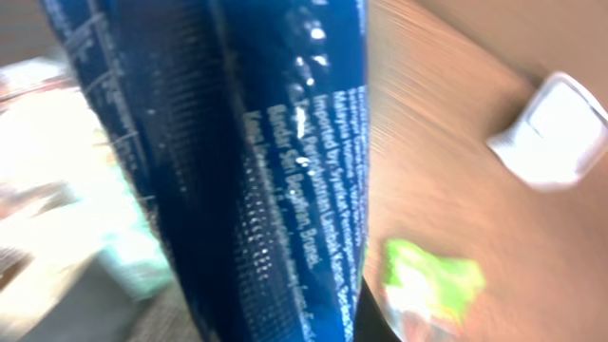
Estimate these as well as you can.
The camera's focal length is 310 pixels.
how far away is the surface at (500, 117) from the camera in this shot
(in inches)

~20.4in.

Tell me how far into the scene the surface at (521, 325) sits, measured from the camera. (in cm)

~49.0cm.

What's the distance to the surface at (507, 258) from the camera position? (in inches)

~19.5in.

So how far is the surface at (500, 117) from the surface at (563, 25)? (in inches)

~5.8in.

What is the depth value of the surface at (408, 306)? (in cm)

~44.6cm.

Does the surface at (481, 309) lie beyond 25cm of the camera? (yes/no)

Yes.

